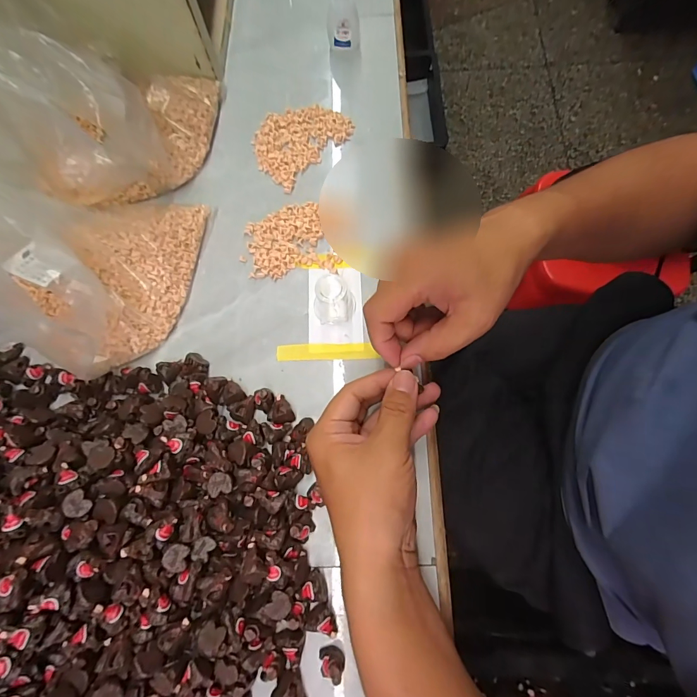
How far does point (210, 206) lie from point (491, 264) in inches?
11.38

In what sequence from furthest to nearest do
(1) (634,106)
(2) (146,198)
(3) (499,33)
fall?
(3) (499,33)
(1) (634,106)
(2) (146,198)

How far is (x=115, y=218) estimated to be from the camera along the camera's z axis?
0.372 meters

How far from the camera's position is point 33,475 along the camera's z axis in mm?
279

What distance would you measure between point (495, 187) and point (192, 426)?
1234 mm

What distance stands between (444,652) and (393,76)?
0.546 metres

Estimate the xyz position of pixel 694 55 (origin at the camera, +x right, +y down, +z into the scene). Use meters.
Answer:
(1.134, -0.958, 1.244)

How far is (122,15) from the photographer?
0.368m

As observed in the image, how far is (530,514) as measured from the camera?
0.395m

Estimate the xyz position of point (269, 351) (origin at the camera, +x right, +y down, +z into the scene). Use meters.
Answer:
(-0.072, 0.003, 0.350)

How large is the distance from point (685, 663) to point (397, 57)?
60.2cm

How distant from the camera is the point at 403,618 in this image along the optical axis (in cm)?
22.4

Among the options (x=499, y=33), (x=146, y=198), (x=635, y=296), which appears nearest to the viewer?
(x=146, y=198)

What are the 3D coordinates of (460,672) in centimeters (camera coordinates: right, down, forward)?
(7.0, 20.1, 23.5)

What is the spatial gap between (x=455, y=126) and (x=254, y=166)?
1.146 metres

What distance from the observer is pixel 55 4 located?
35.7 cm

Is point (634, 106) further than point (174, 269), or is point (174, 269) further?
point (634, 106)

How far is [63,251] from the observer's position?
30.2cm

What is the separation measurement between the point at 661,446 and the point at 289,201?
38.2 cm

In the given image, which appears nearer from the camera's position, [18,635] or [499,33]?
[18,635]

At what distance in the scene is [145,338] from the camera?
346 mm

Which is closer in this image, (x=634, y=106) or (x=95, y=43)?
(x=95, y=43)

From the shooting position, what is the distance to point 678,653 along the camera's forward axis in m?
0.238
